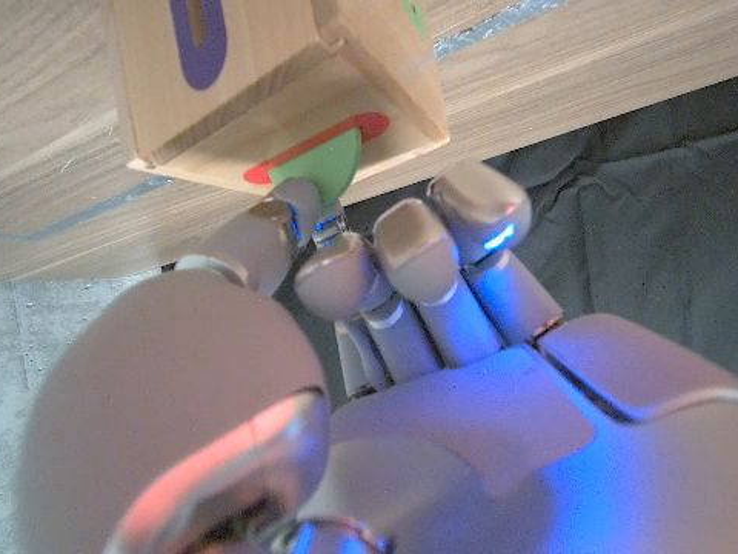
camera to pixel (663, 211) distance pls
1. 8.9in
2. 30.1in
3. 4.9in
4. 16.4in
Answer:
4
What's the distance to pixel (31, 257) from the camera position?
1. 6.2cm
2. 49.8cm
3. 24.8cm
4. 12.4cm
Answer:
2
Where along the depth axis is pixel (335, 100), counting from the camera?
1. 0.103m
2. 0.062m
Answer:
1
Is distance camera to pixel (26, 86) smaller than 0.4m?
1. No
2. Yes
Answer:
2
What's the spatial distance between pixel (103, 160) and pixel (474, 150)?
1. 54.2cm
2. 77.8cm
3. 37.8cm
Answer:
3
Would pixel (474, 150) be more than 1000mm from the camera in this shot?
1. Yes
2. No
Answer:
2
